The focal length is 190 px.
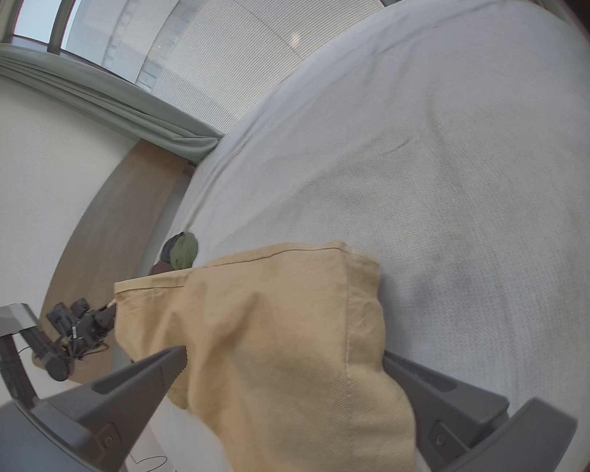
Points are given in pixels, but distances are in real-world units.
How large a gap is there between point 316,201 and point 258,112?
709 millimetres

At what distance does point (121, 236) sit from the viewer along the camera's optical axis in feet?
2.430

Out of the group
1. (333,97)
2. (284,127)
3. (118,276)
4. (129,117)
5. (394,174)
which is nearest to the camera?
(394,174)

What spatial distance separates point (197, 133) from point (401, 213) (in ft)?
4.329

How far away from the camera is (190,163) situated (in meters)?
1.233

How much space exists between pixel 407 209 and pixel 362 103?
198mm

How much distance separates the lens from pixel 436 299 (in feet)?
0.316

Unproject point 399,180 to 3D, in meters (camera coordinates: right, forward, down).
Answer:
(0.089, 0.149, -0.047)

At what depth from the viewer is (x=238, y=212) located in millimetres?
346

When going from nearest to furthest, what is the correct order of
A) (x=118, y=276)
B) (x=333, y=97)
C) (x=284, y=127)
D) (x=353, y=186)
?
1. (x=353, y=186)
2. (x=333, y=97)
3. (x=284, y=127)
4. (x=118, y=276)

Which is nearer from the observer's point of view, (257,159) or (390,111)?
(390,111)

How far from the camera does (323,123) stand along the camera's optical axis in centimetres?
28.3

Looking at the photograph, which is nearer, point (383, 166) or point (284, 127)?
point (383, 166)

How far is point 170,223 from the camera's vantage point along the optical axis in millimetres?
999

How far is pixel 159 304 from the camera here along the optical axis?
197 millimetres

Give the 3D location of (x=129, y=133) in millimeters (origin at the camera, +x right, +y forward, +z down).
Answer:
(-1114, 927, -749)

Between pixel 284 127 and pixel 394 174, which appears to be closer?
pixel 394 174

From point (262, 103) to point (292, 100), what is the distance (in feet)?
1.303

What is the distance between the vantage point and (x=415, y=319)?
0.326 ft

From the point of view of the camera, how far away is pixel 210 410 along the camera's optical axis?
0.090m

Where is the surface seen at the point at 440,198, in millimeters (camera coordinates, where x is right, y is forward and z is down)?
(106, 119, -29)

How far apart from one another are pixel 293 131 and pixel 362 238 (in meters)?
0.291

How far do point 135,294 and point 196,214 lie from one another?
17.08 inches
